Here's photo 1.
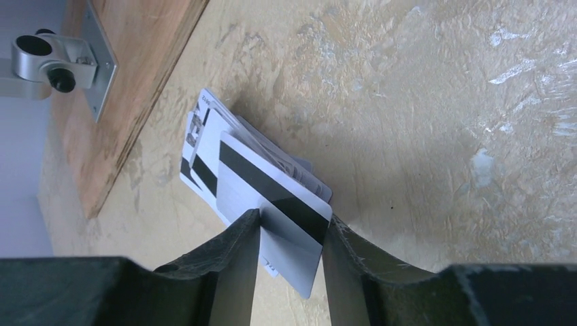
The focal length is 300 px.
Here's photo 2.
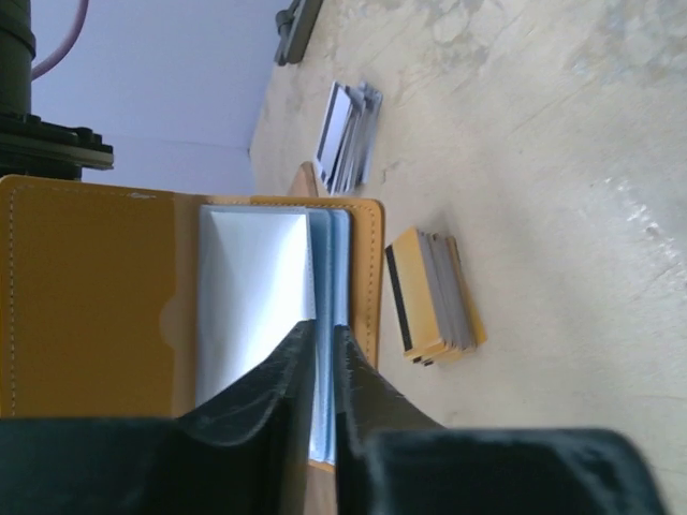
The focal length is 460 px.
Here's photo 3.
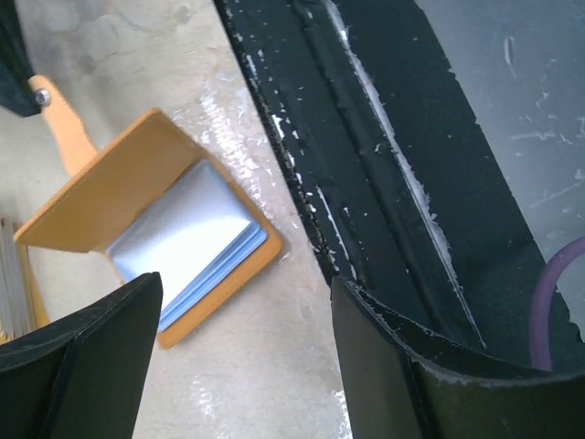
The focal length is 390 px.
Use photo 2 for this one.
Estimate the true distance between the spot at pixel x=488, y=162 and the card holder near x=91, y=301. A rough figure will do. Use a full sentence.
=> In the real scene, the spot at pixel x=488, y=162 and the card holder near x=91, y=301 are separated by 25 centimeters, point to point.
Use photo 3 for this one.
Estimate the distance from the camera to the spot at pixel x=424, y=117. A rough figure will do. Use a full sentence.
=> The camera is separated from the spot at pixel x=424, y=117 by 24 centimeters.
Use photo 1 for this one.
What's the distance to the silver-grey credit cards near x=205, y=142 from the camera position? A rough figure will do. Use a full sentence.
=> The camera is separated from the silver-grey credit cards near x=205, y=142 by 19 centimeters.
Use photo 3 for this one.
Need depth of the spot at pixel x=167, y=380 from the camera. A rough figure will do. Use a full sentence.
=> Relative to the camera, the spot at pixel x=167, y=380 sits at a depth of 25 centimeters.
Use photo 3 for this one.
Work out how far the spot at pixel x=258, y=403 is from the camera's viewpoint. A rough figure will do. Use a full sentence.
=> The spot at pixel x=258, y=403 appears at a camera distance of 25 centimeters.
